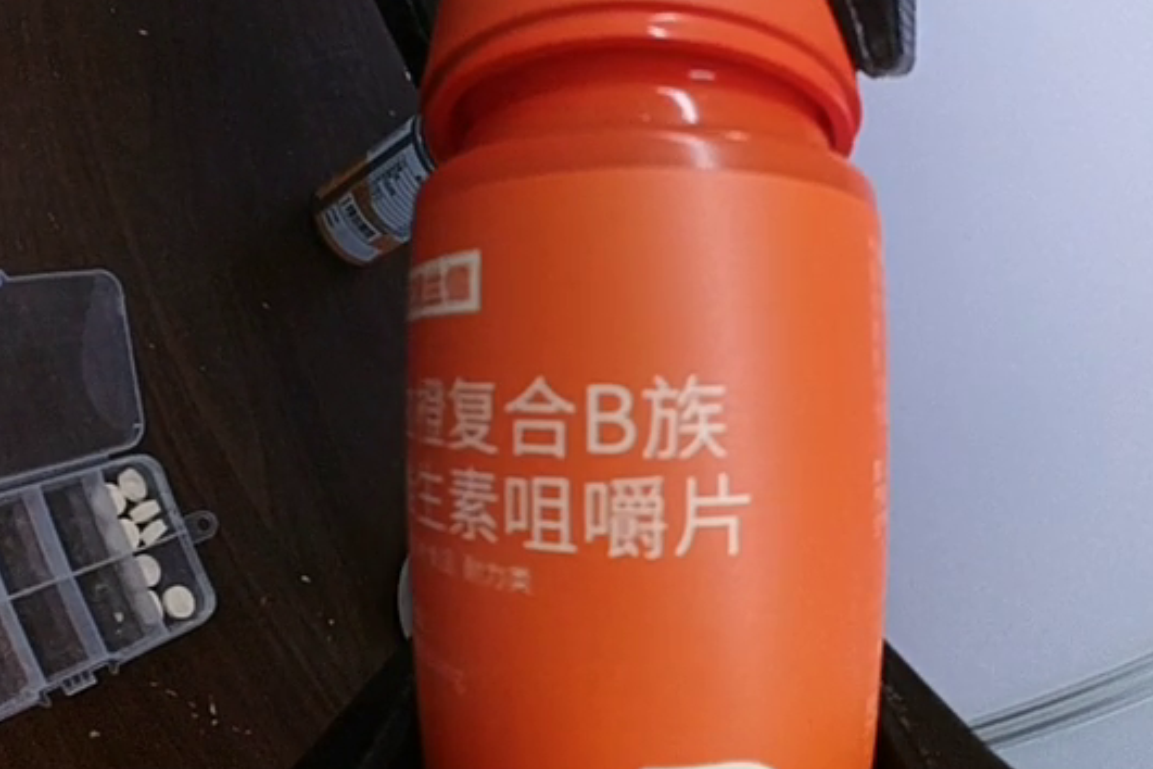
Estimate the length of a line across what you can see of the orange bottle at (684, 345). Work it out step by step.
True span ≈ 4.5 cm
Endpoints: (411, 345), (880, 345)
Apparent span = 880 - 411 = 469 px
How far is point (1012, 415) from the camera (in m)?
0.594
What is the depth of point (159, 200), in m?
0.289
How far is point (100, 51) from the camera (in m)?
0.281
